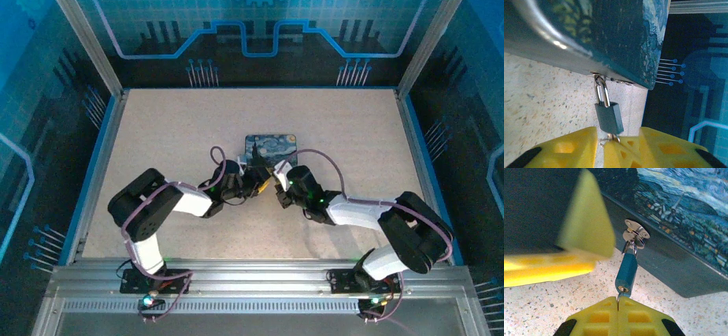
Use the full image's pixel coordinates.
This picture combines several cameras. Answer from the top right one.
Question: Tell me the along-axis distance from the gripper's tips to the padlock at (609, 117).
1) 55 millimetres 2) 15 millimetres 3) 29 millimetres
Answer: 2

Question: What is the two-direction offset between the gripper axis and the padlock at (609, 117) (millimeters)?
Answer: left 7 millimetres and up 2 millimetres

